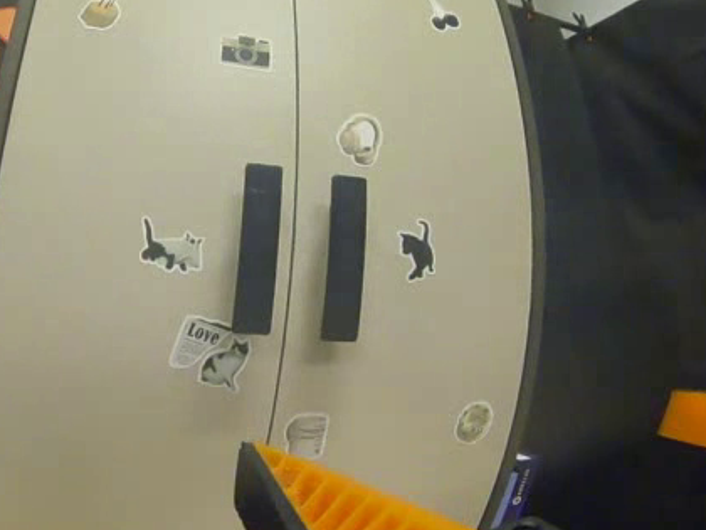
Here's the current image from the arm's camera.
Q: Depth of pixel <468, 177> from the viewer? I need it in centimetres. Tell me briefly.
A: From the viewpoint of this photo, pixel <468, 177> is 51 centimetres away.
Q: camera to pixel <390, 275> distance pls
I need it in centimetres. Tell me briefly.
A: From the viewpoint of this photo, pixel <390, 275> is 47 centimetres away.
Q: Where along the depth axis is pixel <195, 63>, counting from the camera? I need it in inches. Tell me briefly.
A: In camera coordinates, pixel <195, 63> has a depth of 17 inches.
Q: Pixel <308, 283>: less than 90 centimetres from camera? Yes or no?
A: Yes
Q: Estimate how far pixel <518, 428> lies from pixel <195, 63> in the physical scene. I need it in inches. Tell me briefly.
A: Measured in 3D, the distance from pixel <195, 63> to pixel <518, 428> is 20 inches.
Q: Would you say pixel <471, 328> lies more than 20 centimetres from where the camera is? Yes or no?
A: Yes
